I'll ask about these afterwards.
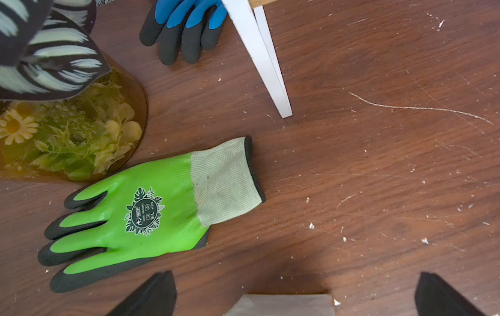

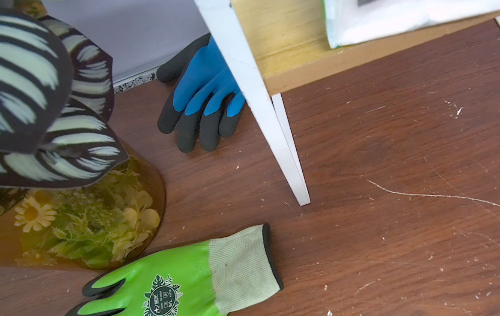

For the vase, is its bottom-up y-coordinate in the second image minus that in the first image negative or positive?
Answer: Negative
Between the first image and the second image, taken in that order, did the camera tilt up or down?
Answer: Up
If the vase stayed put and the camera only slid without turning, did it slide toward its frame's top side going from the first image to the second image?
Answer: Yes
